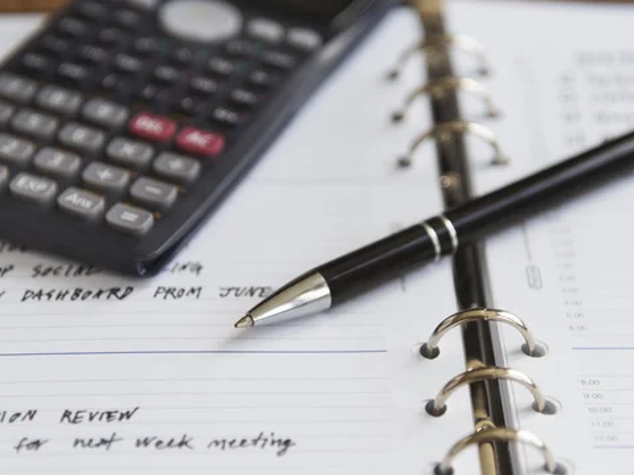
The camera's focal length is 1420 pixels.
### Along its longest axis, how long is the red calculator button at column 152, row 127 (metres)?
0.011 metres

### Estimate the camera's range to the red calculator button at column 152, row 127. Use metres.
0.320 metres

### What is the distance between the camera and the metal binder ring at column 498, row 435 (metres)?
0.267 metres

